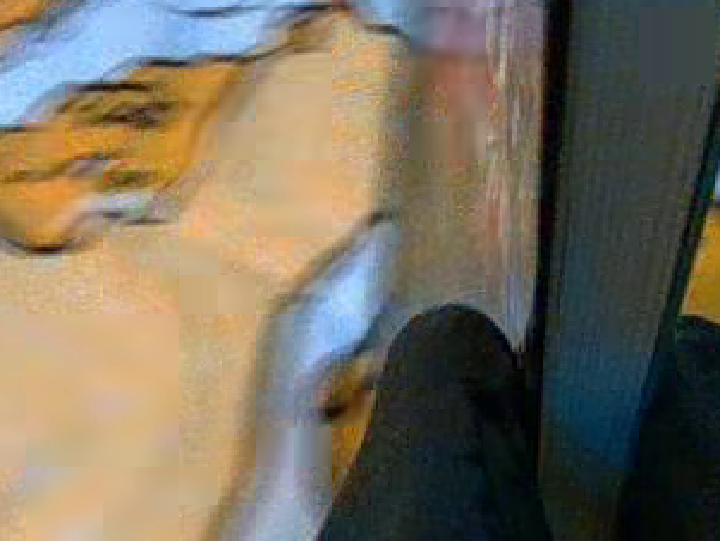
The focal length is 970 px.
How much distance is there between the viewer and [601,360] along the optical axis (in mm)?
69

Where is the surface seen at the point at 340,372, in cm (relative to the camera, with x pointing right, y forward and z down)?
(-0.5, 28.1, 2.9)

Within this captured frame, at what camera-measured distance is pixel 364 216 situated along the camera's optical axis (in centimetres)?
33.5

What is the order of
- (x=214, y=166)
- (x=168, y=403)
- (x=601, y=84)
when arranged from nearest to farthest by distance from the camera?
(x=601, y=84) < (x=168, y=403) < (x=214, y=166)

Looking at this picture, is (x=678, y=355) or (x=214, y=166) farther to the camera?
(x=214, y=166)

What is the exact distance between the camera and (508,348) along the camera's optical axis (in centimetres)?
8.1

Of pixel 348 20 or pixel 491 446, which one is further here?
pixel 348 20

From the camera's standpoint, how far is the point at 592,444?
74 millimetres

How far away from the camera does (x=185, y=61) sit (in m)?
0.462

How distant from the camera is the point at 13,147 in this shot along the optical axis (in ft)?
1.423

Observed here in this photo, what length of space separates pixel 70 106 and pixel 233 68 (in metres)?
0.073

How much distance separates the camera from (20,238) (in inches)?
14.91

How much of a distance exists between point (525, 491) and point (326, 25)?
415 mm

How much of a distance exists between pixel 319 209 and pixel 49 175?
0.128m

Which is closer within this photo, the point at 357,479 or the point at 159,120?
the point at 357,479

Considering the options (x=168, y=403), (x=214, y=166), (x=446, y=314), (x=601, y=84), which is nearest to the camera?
(x=601, y=84)

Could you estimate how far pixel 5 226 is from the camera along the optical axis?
15.28 inches

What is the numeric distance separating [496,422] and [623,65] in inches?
1.10

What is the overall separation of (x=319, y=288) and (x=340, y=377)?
41 millimetres

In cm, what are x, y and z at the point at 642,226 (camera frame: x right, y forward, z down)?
(1.8, 6.2, -0.3)

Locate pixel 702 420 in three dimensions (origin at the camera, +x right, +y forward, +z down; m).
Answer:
(0.025, 0.069, 0.011)

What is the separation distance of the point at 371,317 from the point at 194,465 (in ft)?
0.216

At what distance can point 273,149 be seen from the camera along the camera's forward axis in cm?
38.5
